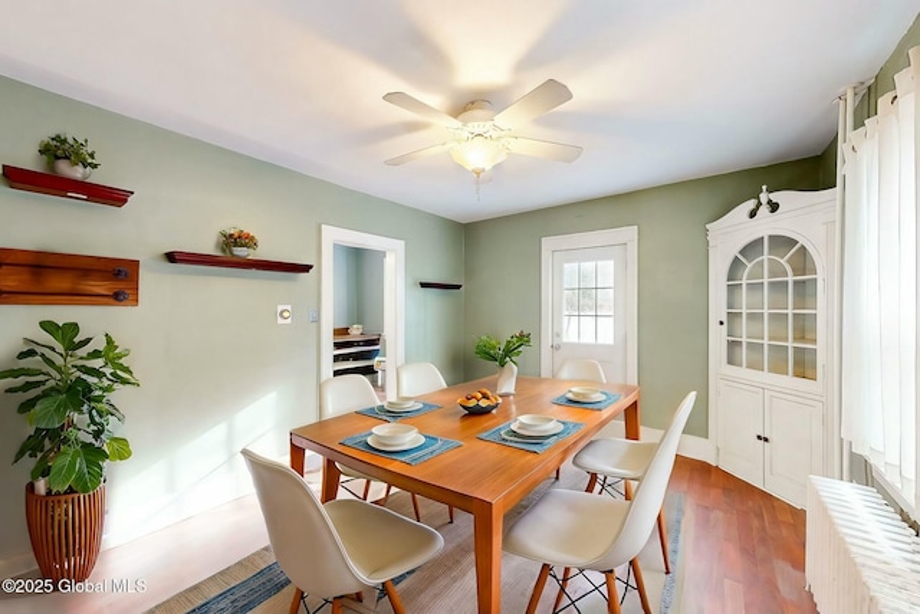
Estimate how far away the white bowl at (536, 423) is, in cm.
169.8
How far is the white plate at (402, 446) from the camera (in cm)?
151.3
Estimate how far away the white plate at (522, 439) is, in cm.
160.1
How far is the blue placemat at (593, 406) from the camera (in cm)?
219.5
